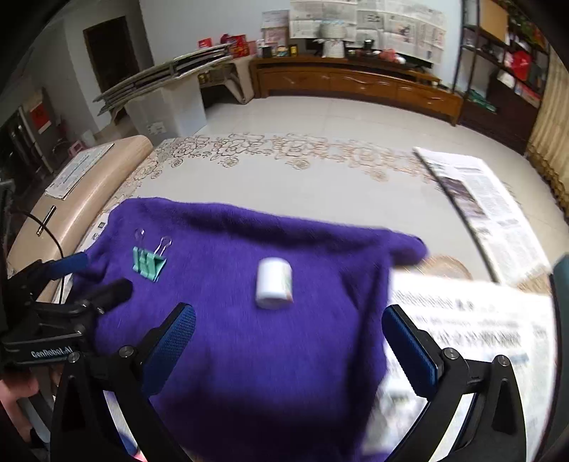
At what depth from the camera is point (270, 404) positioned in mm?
134

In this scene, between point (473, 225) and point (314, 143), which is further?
point (314, 143)

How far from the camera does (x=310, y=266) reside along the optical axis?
0.652 feet

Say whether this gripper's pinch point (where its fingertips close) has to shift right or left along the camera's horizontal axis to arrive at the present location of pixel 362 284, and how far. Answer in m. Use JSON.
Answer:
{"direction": "right", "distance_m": 0.059}

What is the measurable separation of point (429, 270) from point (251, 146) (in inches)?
12.62

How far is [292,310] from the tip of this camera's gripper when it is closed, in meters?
0.052

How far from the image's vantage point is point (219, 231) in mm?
221

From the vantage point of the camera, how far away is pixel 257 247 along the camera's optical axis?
0.704 feet

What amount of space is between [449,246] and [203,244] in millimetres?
279

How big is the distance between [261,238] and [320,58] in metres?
1.808

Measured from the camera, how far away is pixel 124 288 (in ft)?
0.410

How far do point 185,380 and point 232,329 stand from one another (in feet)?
0.212

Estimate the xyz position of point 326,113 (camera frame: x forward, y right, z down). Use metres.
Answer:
(1.352, 0.269, -0.918)

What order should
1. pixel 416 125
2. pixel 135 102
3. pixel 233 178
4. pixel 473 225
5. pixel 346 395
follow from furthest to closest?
pixel 416 125
pixel 135 102
pixel 233 178
pixel 473 225
pixel 346 395

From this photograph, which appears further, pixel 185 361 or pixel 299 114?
pixel 299 114

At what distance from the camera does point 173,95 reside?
96.8cm

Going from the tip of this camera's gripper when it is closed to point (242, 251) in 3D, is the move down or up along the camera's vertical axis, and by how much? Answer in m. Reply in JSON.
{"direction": "up", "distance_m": 0.028}

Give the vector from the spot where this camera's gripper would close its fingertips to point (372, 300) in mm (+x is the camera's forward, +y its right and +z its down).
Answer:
(26, 63, 7)

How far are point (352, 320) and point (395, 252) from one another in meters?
0.066

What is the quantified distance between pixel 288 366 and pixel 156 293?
0.150 metres

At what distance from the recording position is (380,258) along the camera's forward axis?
0.162 m

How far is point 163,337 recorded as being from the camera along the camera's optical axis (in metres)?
0.074

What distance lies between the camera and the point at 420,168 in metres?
0.287

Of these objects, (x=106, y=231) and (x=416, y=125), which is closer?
(x=106, y=231)

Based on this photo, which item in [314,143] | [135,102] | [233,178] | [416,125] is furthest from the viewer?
[416,125]

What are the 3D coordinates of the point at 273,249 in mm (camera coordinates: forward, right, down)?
(211, -15, 6)

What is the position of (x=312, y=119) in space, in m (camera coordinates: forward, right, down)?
(1.304, 0.159, -0.830)
